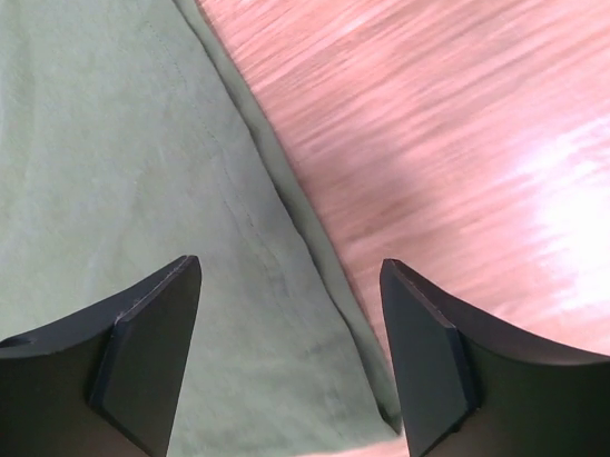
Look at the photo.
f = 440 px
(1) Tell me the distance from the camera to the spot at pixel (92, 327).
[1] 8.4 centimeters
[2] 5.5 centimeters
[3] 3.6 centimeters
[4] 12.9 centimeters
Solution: [1]
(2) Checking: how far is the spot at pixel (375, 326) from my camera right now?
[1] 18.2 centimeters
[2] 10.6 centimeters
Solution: [1]
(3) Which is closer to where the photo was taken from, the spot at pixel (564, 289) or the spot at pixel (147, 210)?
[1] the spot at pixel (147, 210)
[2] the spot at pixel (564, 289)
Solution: [2]
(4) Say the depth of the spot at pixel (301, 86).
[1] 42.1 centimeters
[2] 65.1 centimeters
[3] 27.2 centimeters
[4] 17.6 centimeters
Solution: [4]
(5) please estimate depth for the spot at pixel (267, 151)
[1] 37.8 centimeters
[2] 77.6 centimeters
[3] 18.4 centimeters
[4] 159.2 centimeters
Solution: [3]
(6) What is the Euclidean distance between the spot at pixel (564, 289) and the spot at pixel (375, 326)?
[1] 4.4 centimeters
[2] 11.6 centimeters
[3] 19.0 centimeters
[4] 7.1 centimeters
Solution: [4]
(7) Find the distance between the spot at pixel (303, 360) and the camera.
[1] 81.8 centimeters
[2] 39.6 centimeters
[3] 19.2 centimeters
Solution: [3]
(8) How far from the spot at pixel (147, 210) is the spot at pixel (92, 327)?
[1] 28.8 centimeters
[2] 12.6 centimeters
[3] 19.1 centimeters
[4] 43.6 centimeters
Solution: [2]
